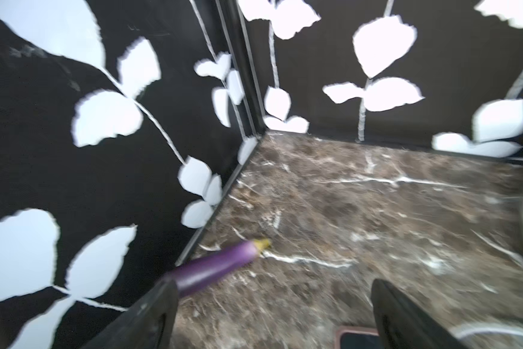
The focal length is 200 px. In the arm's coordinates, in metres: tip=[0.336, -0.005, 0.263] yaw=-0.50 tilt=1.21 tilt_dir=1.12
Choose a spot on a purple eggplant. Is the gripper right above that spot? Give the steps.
Purple eggplant: pixel (214, 268)
Spot straight below the gripper: (301, 343)
Offset right in the image ~ -0.133 m
Offset up in the image ~ 0.093 m
Image right, in the arm's axes = (cos(yaw), sin(yaw)) = (cos(-0.50), sin(-0.50)) = (0.878, -0.479)
Image up, in the arm's axes = (-sin(yaw), cos(yaw)) = (0.479, 0.878)
Move = offset right * image right + offset up * image up = -0.133 * (0.878, -0.479) + 0.093 * (0.479, 0.878) = (-0.072, 0.145) m
Target = tip + move = (0.336, -0.005) + (-0.072, 0.145) = (0.264, 0.140) m
Distance to move = sqrt((-0.072)**2 + 0.145**2) = 0.162 m
Lined up (within 0.02 m)? 0.162 >= 0.02, so no
